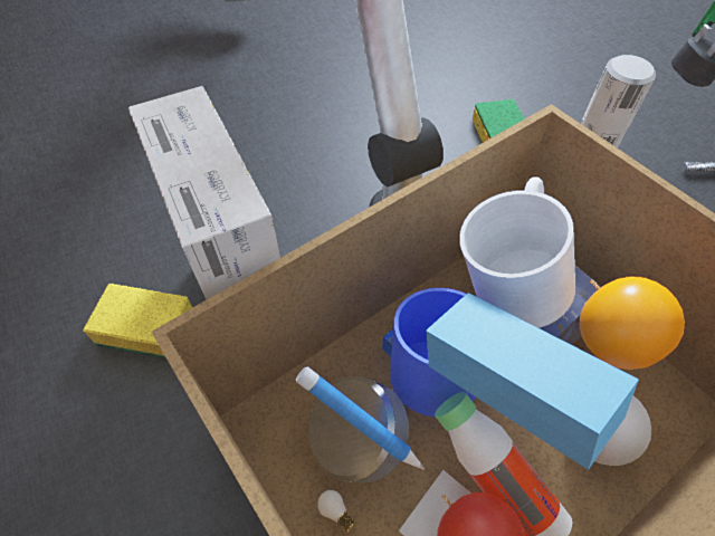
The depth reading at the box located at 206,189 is 362 mm.
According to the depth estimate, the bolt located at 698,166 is 661 mm from the camera.
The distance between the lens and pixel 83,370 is 517 mm.
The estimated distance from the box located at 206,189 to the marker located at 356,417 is 199 mm.
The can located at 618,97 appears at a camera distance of 586 mm.
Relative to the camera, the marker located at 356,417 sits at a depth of 390 mm.
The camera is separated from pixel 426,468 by 460 mm.
